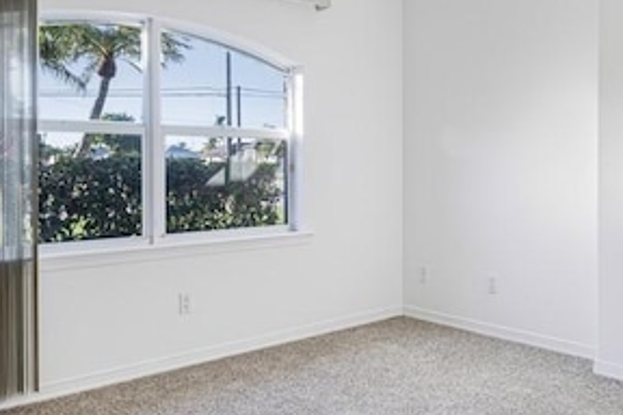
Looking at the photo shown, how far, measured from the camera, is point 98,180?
3976 mm

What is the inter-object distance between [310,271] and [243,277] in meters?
0.52

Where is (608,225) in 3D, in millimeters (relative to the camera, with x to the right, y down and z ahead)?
(1662, 103, 3512)

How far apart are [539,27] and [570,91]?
0.49m

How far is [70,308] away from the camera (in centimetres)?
377

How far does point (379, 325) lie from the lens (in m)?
4.93

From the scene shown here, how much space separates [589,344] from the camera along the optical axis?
153 inches

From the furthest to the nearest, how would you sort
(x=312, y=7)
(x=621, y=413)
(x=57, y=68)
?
1. (x=312, y=7)
2. (x=57, y=68)
3. (x=621, y=413)

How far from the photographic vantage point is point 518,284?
4342 mm

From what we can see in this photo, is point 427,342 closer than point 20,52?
No

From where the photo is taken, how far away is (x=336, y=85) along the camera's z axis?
4.78 metres

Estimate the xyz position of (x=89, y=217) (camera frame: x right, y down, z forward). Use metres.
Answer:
(-1.19, 0.05, 3.96)

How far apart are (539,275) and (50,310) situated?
2.85 meters

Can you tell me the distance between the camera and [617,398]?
3.20 meters

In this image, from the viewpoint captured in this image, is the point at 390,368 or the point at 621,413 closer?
the point at 621,413

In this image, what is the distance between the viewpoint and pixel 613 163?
3.48 m

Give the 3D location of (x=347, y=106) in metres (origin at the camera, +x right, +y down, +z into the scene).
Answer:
(0.28, -0.73, 4.84)

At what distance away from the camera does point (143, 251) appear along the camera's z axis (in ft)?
13.1

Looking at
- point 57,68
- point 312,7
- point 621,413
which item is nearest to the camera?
point 621,413

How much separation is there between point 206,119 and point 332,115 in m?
0.91

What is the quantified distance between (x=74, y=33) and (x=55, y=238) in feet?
3.66

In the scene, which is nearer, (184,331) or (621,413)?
(621,413)

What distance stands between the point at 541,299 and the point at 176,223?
2361mm
